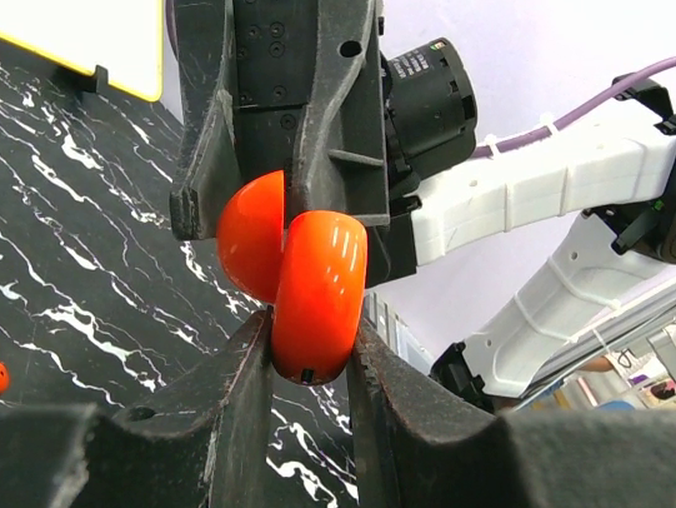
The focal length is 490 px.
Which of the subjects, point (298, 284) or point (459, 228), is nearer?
point (298, 284)

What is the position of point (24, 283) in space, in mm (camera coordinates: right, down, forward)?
(-206, 19, 309)

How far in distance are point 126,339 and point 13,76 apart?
27.9cm

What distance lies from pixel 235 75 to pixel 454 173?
0.597ft

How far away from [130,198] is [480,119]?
0.482 metres

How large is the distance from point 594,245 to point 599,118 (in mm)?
113

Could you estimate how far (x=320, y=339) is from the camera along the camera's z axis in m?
0.113

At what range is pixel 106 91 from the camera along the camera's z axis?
551 mm

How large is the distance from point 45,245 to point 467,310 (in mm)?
665

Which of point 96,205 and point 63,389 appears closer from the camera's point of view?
point 63,389

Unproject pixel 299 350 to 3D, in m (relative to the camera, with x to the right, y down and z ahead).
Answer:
(-0.009, 0.023, 0.115)

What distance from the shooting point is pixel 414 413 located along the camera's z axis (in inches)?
2.92

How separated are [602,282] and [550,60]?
0.378m

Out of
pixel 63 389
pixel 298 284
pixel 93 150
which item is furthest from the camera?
pixel 93 150

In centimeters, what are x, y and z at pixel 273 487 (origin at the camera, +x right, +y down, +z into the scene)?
(-5.0, 18.0, 37.2)

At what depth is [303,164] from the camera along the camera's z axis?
13.0 cm

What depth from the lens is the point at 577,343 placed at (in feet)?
2.612

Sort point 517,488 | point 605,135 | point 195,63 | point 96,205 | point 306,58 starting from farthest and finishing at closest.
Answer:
point 96,205, point 605,135, point 306,58, point 195,63, point 517,488

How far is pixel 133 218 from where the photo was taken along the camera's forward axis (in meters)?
0.444

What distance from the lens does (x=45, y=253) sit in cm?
33.9

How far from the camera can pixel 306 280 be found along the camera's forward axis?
0.362 feet

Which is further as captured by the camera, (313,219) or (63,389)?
(63,389)

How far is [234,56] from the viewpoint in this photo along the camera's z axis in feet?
0.636
